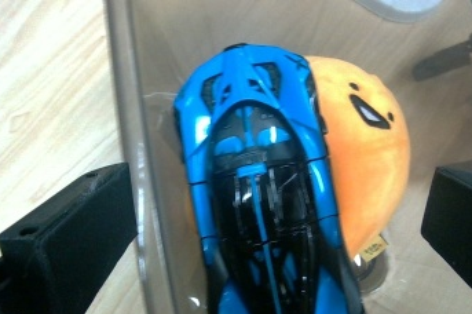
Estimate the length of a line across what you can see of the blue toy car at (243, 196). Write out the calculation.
Actual size ≈ 5.8 cm
Edges: (194, 204), (330, 182)
Size in pixels = √((330 - 194)² + (204 - 182)²) = 138 px
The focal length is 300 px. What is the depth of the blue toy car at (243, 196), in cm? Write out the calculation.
Distance = focal length · actual size / size in pixels = 300 · 5.8 / 138 = 12.6 cm
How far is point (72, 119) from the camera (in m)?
0.25
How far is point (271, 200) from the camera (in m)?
0.12
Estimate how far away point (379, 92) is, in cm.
16.8
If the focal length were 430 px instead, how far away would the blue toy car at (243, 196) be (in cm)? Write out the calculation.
Distance = focal length · actual size / size in pixels = 430 · 5.8 / 138 = 18.1 cm
